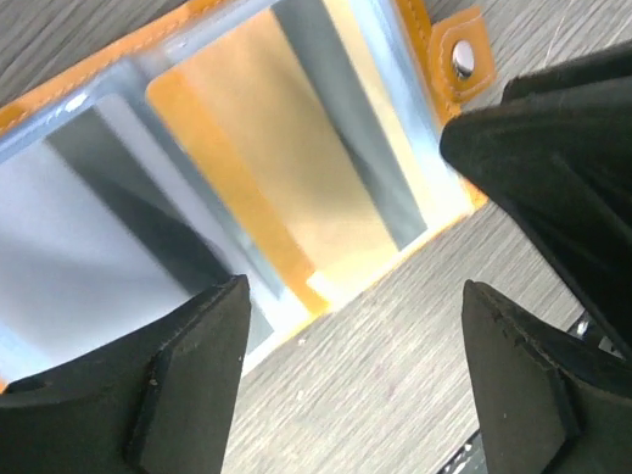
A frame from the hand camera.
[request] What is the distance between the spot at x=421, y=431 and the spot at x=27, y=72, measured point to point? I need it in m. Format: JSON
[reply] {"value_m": 0.205}
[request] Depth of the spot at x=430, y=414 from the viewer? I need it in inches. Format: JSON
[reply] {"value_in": 9.3}
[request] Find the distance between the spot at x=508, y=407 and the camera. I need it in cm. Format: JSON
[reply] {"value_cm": 10.1}
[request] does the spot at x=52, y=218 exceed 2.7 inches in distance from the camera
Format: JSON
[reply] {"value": true}
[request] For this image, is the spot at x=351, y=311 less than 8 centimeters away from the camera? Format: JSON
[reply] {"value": false}
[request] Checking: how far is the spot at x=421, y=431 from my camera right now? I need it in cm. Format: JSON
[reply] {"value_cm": 23.9}
